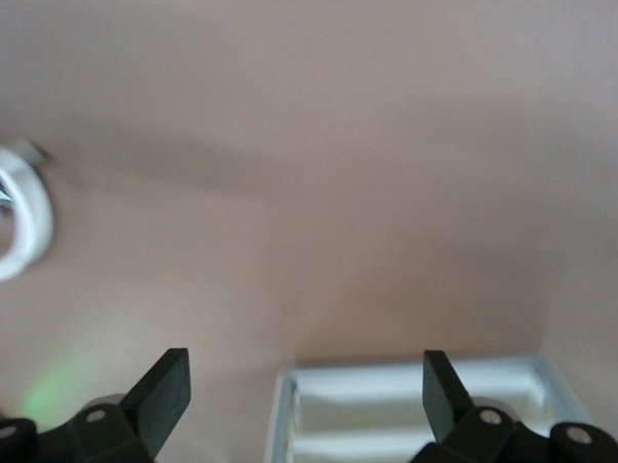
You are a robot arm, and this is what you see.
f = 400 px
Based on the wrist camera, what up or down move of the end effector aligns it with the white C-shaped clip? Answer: up 2.6 inches
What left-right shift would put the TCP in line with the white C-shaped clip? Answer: left 10.0 inches
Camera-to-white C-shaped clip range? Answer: 13.5 inches
